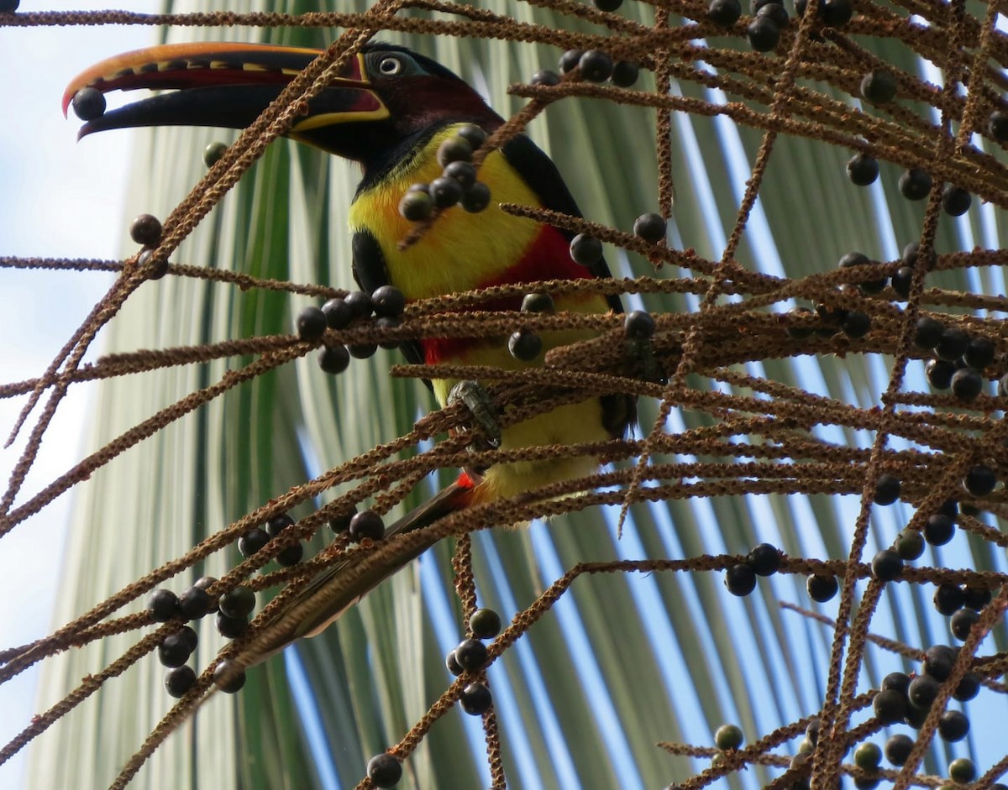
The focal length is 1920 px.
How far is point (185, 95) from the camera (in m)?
0.623
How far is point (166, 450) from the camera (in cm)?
57.4
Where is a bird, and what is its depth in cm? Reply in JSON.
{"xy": [440, 264], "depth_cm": 66.7}
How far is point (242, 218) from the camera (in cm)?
60.3
